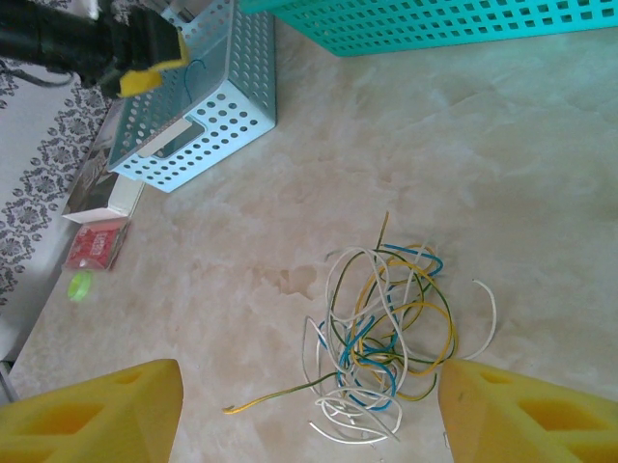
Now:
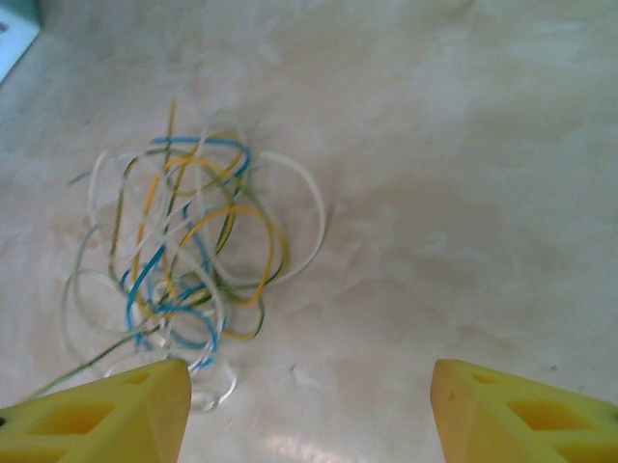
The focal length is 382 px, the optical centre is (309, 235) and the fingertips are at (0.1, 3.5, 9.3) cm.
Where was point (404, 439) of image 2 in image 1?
out of view
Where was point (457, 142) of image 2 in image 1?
[617, 305]
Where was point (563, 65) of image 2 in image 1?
out of view
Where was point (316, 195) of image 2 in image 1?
[494, 310]
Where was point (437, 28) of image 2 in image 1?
[611, 220]
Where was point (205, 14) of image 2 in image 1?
[417, 154]
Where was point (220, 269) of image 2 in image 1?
[402, 342]
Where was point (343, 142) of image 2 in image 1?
[519, 278]
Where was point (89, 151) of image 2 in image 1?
[297, 222]
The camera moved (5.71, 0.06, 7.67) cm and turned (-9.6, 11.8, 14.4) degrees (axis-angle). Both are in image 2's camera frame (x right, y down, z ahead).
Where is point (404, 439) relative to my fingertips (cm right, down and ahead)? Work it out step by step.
Match in image 1: out of view, so can't triangulate
Depth ≈ 13.2 cm
Right of the camera = (x − centre x) × depth ÷ focal length = (404 − 309) × 13.2 ÷ 382 = 3.3 cm
Down from the camera = (y − centre y) × depth ÷ focal length = (439 − 235) × 13.2 ÷ 382 = 7.0 cm
From the fingertips = (right, down, depth) − fingertips = (3.3, 7.0, 13.2) − (0.1, 3.5, 9.3) = (3.2, 3.5, 3.9) cm
Would the fingertips close on that exact spot? no
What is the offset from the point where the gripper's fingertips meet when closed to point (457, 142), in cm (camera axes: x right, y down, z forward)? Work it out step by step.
Match in image 1: (617, 305)
Lens distortion: too large to triangulate
Depth ≈ 13.4 cm
Right of the camera = (x − centre x) × depth ÷ focal length = (457 − 309) × 13.4 ÷ 382 = 5.2 cm
Down from the camera = (y − centre y) × depth ÷ focal length = (142 − 235) × 13.4 ÷ 382 = -3.3 cm
From the fingertips = (right, down, depth) − fingertips = (5.2, -3.3, 13.4) − (0.1, 3.5, 9.3) = (5.1, -6.8, 4.1) cm
Would the fingertips close on that exact spot? no
